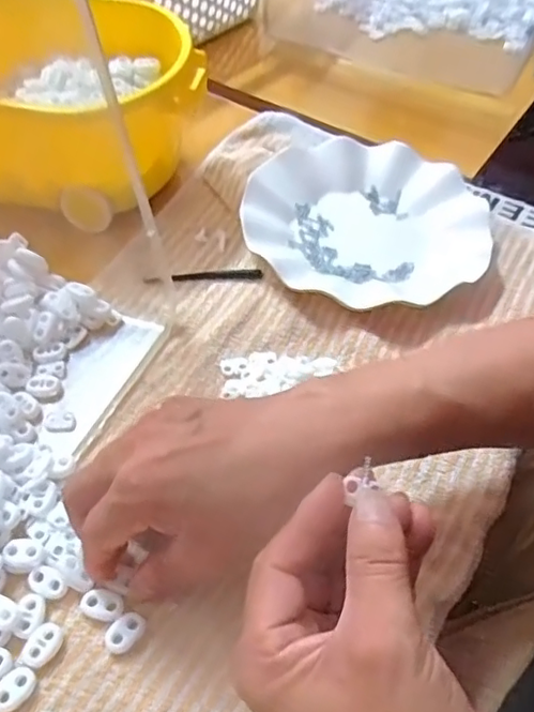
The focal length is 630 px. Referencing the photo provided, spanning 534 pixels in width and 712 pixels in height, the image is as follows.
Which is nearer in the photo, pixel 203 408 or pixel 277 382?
pixel 203 408

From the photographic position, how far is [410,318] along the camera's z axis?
0.450 meters

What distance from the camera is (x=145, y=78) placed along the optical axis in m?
0.529

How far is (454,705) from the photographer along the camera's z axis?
196mm

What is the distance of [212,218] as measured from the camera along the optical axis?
1.689 ft

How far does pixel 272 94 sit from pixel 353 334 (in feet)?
1.176

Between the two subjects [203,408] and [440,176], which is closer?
[203,408]

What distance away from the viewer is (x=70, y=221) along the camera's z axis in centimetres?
50.7

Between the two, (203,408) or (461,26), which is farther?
(461,26)

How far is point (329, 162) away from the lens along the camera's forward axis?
56.3 centimetres

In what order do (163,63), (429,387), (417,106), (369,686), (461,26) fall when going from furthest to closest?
(461,26) > (417,106) > (163,63) > (429,387) > (369,686)

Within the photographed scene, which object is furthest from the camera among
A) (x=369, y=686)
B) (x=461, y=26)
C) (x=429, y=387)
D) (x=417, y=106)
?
(x=461, y=26)

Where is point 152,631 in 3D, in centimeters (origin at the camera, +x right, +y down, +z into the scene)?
(-5.9, 14.3, 31.0)

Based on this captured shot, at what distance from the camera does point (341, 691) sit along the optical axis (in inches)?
8.01

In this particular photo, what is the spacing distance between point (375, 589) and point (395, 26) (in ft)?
2.288

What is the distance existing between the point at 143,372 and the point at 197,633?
174mm

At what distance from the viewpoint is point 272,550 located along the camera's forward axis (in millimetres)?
237

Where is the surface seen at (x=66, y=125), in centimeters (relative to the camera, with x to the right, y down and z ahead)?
(-13.3, -15.1, 42.3)

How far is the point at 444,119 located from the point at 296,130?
0.515 ft

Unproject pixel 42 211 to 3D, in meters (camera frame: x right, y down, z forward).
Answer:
(-0.182, -0.115, 0.508)

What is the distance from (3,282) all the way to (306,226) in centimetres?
23.3

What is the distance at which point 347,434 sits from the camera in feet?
0.937

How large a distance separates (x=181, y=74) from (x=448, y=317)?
0.252 meters
